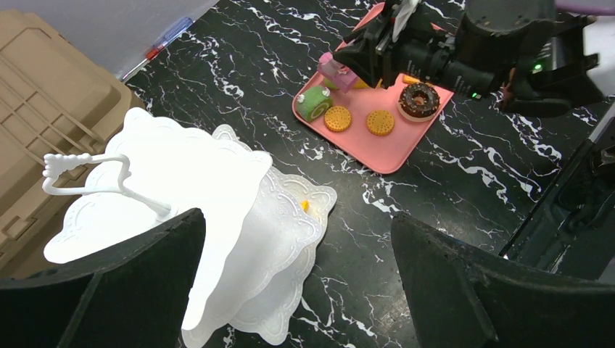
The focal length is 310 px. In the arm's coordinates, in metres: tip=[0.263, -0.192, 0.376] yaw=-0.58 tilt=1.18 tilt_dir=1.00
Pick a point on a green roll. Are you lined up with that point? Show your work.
Green roll: at (313, 103)
Going straight down, the gripper lands at: (308, 256)
Offset right in the picture: about 0.011 m
Offset up in the picture: about 0.245 m
Picture right, in the arm's axes = (cos(yaw), sin(yaw)) = (cos(-0.58), sin(-0.58)) = (0.836, -0.548)
Picture up, in the arm's axes = (-sin(yaw), cos(yaw)) = (0.548, 0.836)
Move = offset right * picture right + offset up * picture up = 0.011 * (0.836, -0.548) + 0.245 * (0.548, 0.836) = (0.143, 0.199) m
Target = tip + move = (0.263, -0.192) + (0.143, 0.199) = (0.406, 0.007) m
Distance to move = sqrt(0.143^2 + 0.199^2) = 0.245 m
Lined up (within 0.02 m)? 0.245 >= 0.02, so no
